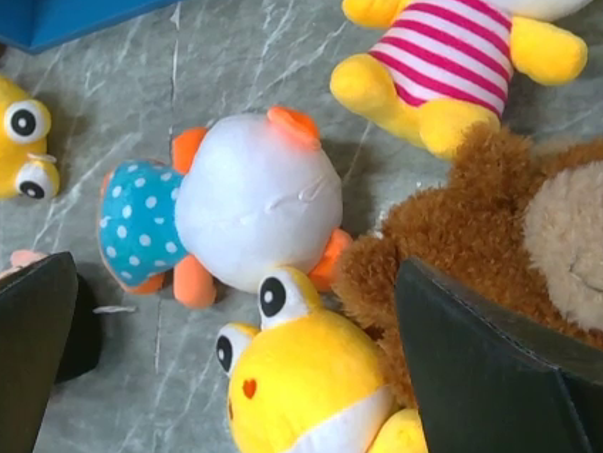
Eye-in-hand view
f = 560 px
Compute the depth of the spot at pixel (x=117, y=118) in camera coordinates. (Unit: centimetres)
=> Somewhere near 50.1 centimetres.
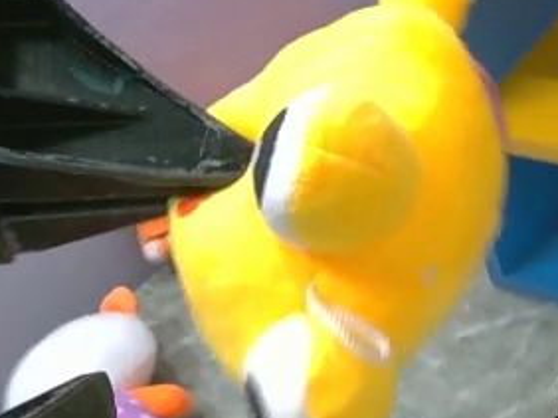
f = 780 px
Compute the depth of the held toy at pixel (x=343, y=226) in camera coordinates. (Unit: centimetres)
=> Somewhere near 17.9 centimetres.
